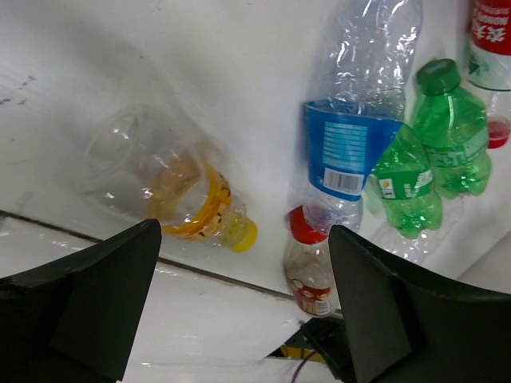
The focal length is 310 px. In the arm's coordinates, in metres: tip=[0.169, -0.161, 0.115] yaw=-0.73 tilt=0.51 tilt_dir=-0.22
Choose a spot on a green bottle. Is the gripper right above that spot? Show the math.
Green bottle: at (449, 123)
Where the gripper would land: (183, 138)
Offset right in the picture ≈ 0.239 m
Offset up in the picture ≈ -0.017 m (as if seen from straight overhead; perspective puts the point's pixel above the landing spot)
Picture right, in the arm's axes = (cos(yaw), sin(yaw)) = (cos(-0.73), sin(-0.73)) = (0.745, -0.667)
Picture up, in the arm's axes = (-sin(yaw), cos(yaw)) = (0.667, 0.745)
Move = offset right × picture right + offset up × picture up = 0.239 × (0.745, -0.667) + (-0.017) × (0.667, 0.745) = (0.167, -0.172) m
Target = tip + move = (0.169, -0.161) + (0.167, -0.172) = (0.336, -0.333) m
Distance to move = √(0.167² + (-0.172)²) = 0.240 m
Lined up (within 0.02 m)? 0.240 ≥ 0.02, so no
